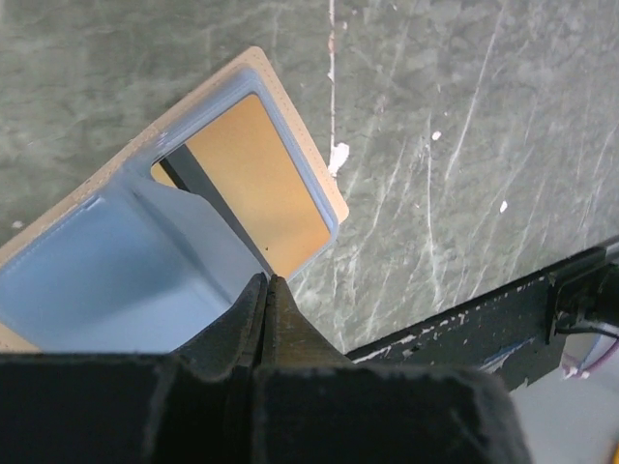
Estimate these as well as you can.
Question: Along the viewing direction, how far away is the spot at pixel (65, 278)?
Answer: 6.5 inches

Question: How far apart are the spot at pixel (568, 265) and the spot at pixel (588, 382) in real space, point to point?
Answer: 8.7 inches

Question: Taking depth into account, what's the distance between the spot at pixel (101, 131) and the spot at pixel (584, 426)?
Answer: 27.9 inches

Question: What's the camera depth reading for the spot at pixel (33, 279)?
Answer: 6.2 inches

